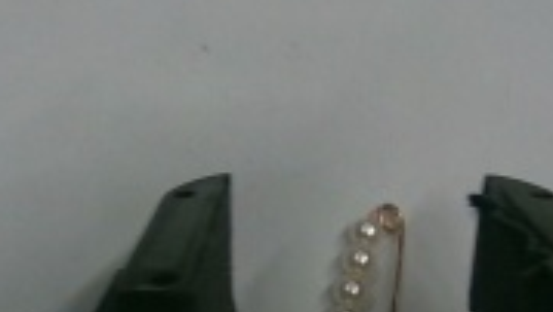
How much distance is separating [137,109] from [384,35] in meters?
0.055

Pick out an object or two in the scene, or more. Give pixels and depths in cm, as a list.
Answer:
- gold pin [372, 307]: 11.4 cm
- white table [288, 7]: 15.0 cm

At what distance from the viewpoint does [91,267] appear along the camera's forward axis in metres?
0.115

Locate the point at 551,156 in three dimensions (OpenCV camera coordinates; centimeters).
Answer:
(5.5, 0.0, 13.4)

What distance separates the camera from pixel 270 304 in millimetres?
114

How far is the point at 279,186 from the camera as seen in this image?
0.126m

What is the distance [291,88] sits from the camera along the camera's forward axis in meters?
0.138

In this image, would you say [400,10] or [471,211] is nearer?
[471,211]

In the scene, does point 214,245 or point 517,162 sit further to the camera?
point 517,162

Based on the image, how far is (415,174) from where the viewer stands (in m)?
0.129

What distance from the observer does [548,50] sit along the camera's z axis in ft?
0.485

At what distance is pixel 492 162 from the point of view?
132 mm

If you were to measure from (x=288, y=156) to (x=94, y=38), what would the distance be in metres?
0.049

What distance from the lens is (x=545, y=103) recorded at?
0.140 m

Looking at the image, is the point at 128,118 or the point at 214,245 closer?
the point at 214,245

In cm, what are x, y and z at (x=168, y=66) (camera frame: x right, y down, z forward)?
(-2.2, -1.8, 14.0)

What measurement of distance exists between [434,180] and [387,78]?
0.083 ft
